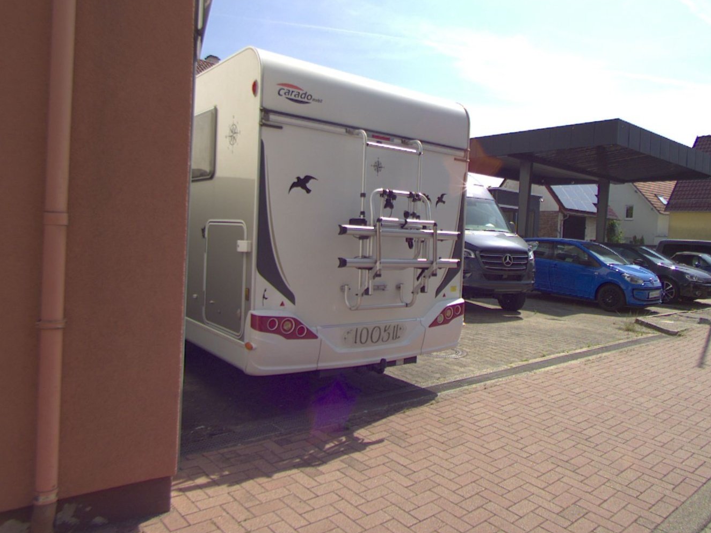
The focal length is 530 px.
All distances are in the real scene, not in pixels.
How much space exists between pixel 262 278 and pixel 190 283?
54 cm

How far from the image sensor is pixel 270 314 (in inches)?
155

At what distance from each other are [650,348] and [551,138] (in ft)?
26.9

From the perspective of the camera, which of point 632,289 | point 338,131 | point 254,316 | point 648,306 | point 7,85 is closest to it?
point 7,85

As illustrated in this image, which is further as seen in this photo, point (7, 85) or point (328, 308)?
point (328, 308)

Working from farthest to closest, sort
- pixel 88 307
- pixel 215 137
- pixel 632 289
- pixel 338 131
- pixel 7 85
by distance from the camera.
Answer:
pixel 632 289 → pixel 88 307 → pixel 338 131 → pixel 215 137 → pixel 7 85

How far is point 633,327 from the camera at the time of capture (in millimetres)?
9163

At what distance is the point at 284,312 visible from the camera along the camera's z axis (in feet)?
13.1

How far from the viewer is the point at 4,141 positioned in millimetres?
2115

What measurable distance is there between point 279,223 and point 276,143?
2.35ft

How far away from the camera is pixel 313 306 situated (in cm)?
419

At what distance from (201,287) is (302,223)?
2.63 feet

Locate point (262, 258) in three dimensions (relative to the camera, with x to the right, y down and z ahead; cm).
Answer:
(-68, -6, 390)

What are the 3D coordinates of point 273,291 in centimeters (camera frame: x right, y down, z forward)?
(-62, 18, 399)

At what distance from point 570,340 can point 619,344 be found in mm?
663

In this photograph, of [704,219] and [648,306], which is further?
[704,219]

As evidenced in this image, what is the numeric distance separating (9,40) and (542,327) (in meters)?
8.15

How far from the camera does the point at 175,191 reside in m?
3.49

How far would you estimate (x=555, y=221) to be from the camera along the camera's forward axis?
37661mm

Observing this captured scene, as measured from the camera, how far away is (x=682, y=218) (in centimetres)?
3374

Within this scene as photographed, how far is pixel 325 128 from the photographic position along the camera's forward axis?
4122mm

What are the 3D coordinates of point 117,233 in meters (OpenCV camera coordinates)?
(-2.13, -0.29, 4.80)
